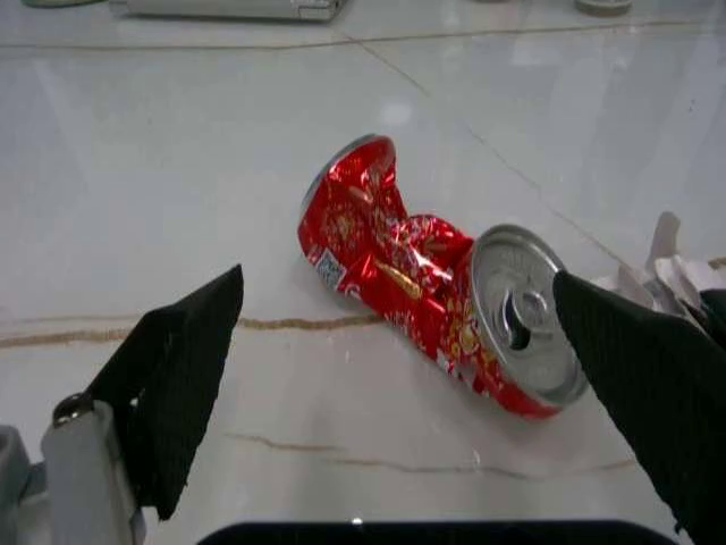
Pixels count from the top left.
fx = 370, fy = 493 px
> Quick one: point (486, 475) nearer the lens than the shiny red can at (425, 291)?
Yes.
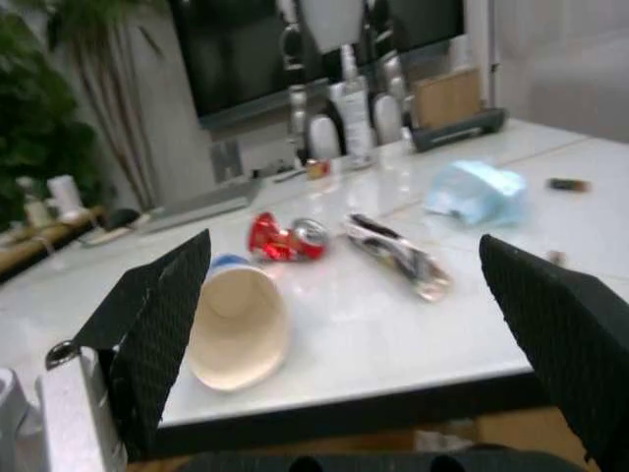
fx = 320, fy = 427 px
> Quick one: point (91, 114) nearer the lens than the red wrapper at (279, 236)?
No.
